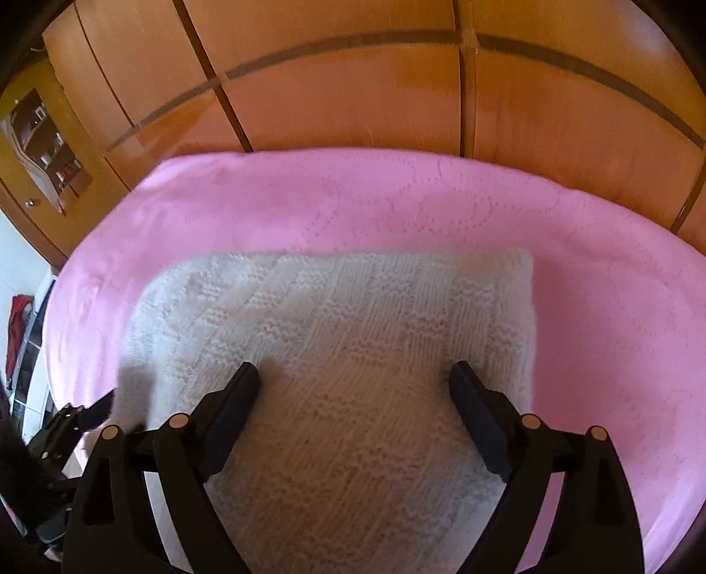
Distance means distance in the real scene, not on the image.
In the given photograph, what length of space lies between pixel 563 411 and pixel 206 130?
64.3 cm

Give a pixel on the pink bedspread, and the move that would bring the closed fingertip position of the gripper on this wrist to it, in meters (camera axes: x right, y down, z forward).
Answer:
(309, 207), offset (-0.045, -0.126, 0.143)

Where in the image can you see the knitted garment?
[353, 309]

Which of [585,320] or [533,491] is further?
[585,320]

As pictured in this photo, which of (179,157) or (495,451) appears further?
(179,157)

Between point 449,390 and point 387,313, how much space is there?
4.4 centimetres

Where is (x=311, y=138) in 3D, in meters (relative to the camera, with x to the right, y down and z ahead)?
(-0.061, -0.237, 0.366)

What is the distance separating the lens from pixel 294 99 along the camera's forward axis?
0.31m

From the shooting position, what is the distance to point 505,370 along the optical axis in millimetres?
100

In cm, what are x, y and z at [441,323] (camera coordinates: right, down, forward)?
(4.0, 1.3, 11.6)

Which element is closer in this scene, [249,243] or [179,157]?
[249,243]

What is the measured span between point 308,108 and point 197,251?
0.25m

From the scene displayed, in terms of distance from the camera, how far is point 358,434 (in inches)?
3.54

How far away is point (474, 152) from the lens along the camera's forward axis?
0.28 metres

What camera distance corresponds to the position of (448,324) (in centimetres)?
11.6

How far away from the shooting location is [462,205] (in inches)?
9.21

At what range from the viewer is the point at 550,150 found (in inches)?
8.69

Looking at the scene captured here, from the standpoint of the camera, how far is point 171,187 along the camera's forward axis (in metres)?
0.42

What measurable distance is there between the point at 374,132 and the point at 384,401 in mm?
340
